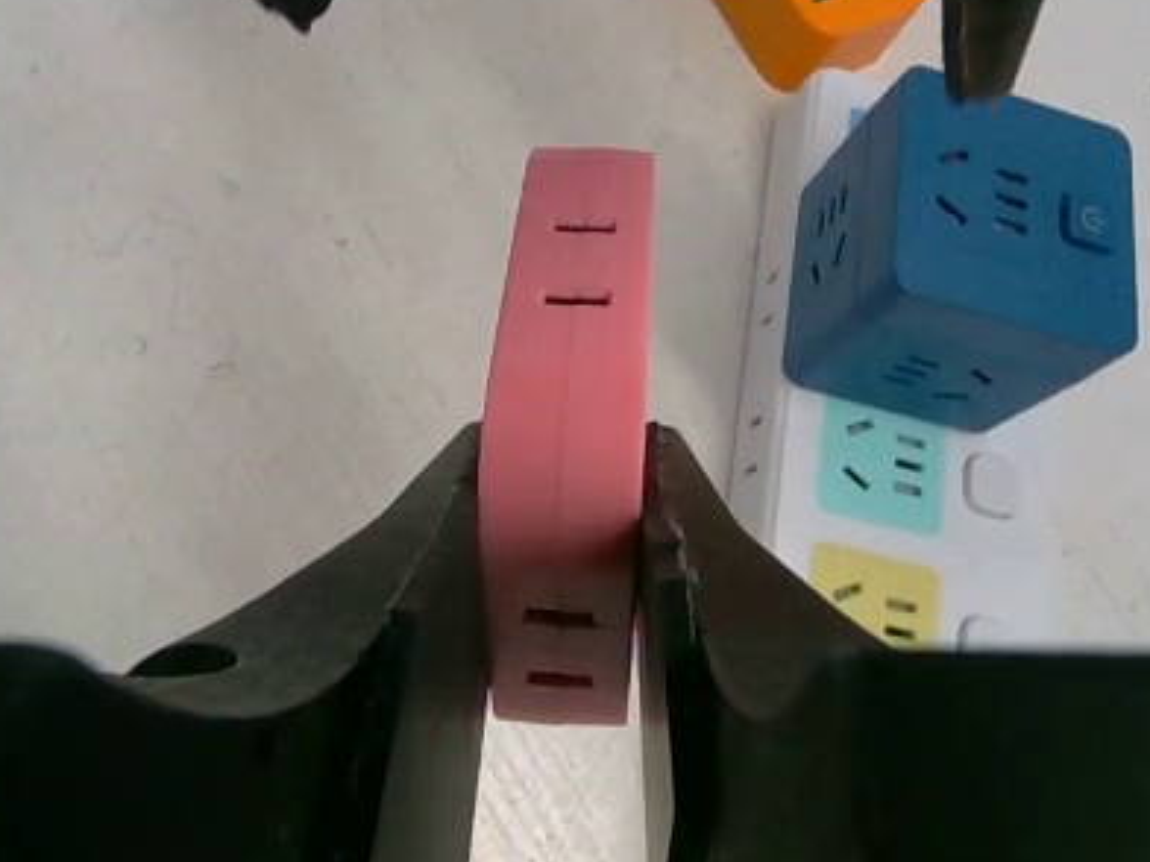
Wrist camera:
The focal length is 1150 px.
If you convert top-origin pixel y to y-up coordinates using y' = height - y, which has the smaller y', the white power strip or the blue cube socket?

the white power strip

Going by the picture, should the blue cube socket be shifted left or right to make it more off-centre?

right

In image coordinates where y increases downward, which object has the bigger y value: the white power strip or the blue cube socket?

the white power strip

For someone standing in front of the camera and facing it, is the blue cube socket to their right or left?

left

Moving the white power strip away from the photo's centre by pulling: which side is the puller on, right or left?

right

